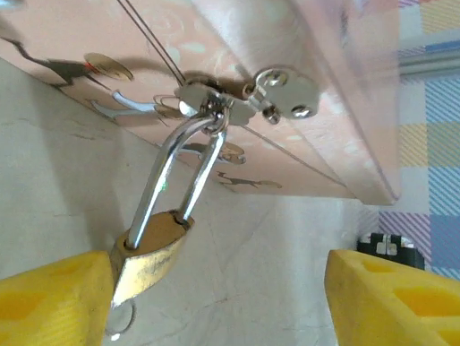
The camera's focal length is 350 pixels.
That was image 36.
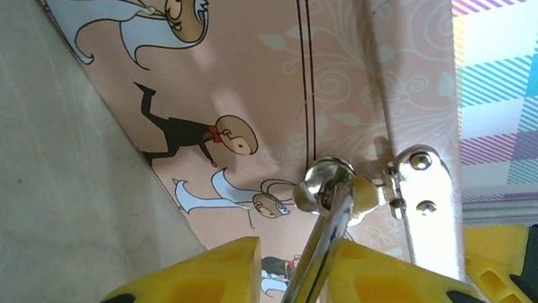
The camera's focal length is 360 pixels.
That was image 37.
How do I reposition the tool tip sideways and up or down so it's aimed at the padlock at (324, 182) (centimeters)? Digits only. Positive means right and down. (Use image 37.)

0.9, -2.1

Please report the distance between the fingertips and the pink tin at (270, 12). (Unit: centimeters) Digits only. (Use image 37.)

6.1

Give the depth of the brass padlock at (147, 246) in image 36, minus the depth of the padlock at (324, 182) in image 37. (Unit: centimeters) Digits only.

2.2

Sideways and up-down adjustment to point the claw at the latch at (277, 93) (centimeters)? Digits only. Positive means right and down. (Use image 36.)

1.4, -4.5

